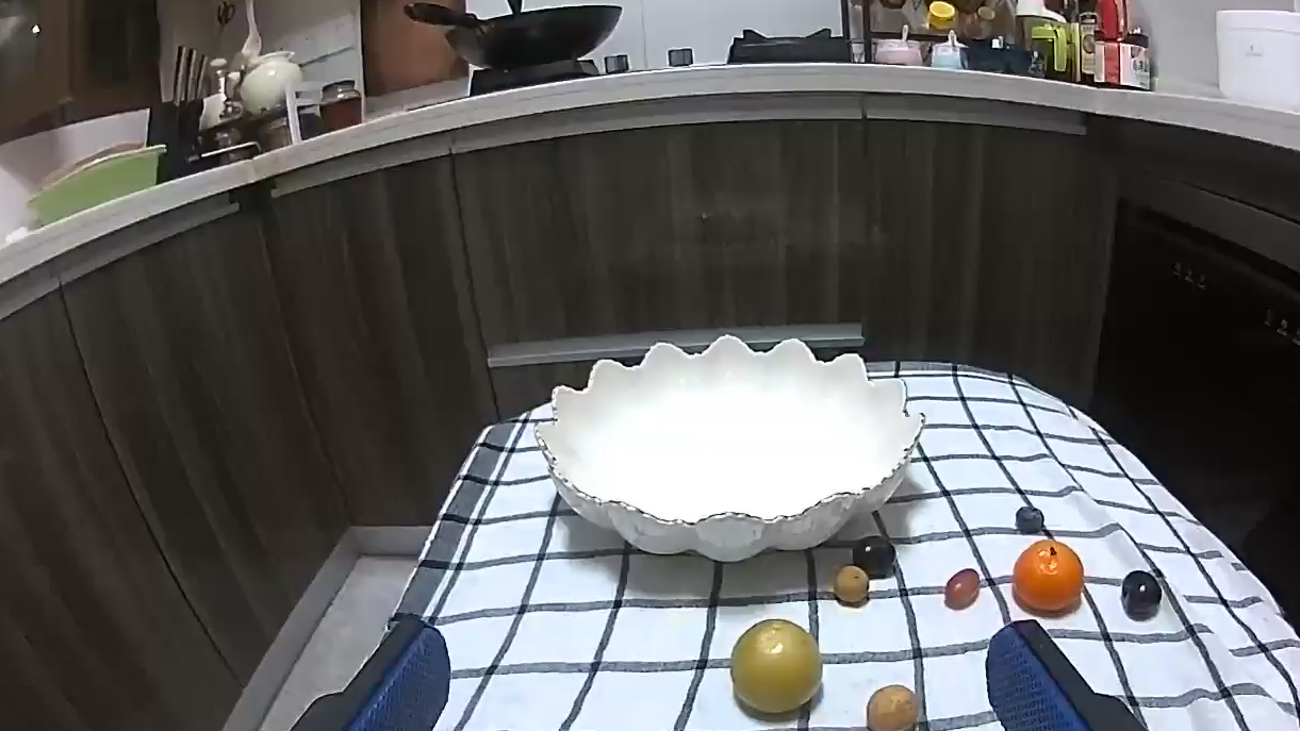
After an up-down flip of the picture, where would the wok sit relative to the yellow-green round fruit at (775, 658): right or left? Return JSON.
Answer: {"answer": "left"}
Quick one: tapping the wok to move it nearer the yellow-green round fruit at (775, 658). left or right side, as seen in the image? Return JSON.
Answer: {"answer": "left"}
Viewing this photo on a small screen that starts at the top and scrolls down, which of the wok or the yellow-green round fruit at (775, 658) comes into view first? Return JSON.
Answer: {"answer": "the wok"}
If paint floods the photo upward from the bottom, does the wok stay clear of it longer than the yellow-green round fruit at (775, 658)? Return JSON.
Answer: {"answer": "yes"}
